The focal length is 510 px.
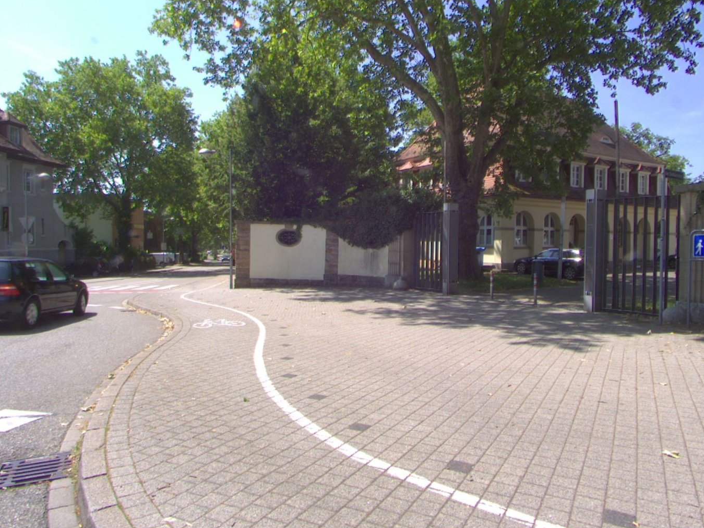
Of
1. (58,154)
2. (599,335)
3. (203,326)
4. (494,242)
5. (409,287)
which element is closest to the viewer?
(599,335)

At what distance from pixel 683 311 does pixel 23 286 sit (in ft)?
44.4

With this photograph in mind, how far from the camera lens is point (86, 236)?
1734 inches

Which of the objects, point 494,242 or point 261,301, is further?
point 494,242

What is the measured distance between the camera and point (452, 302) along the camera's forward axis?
50.2ft

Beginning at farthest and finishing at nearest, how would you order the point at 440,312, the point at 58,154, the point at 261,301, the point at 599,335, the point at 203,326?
the point at 58,154 → the point at 261,301 → the point at 440,312 → the point at 203,326 → the point at 599,335

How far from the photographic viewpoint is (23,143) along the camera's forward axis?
39125 millimetres

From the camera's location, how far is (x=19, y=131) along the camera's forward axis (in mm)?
38835

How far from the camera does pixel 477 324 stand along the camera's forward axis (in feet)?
35.2

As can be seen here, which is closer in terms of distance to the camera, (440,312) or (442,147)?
(440,312)

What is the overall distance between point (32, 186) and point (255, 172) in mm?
25543

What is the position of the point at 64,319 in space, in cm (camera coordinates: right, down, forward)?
(-678, 125, 1210)

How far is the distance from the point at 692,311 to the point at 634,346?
3197 millimetres

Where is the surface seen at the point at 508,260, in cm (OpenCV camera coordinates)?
(875, -21, 2865)

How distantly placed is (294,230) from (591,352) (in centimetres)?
1589

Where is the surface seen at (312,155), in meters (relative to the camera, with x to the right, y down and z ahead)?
(-1.69, -4.50, 22.09)

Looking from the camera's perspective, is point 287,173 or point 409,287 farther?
point 287,173

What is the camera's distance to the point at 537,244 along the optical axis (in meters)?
29.8

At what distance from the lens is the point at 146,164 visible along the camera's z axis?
137 feet

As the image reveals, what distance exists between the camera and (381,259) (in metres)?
20.2

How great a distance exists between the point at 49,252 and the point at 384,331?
39463 millimetres

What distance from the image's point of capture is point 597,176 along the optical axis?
33.0m

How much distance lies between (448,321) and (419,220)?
8.13 meters
